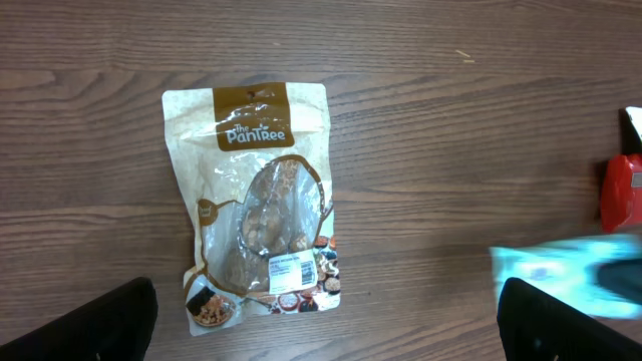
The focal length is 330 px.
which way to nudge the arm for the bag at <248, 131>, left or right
left
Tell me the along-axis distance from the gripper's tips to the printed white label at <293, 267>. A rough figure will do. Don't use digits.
seventeen centimetres
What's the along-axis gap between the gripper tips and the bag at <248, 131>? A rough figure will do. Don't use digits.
twenty-one centimetres
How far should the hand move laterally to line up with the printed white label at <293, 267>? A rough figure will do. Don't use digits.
three centimetres left
